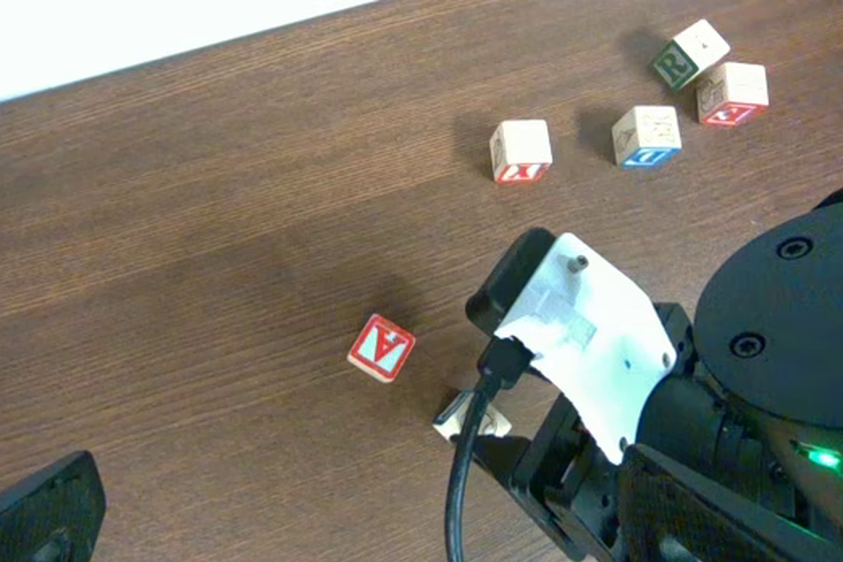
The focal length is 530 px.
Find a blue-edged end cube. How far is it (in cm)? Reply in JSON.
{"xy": [646, 136], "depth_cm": 35.1}
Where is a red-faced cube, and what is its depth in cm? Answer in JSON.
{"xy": [733, 86], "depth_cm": 36.2}
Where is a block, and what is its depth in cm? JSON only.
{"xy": [520, 147], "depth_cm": 34.3}
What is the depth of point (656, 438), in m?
0.178
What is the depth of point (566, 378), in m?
0.178
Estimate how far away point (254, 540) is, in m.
0.310
